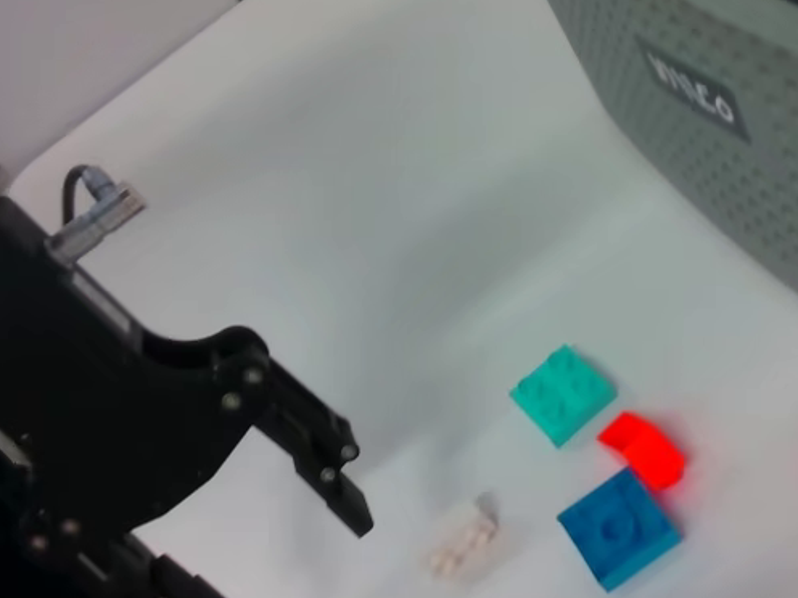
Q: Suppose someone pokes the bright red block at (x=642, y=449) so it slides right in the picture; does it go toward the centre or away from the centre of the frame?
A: away from the centre
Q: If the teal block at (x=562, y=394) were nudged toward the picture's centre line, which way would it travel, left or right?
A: left
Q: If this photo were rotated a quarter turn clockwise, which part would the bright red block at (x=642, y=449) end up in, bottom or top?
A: bottom
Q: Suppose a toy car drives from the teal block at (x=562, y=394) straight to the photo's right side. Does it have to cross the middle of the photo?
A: no
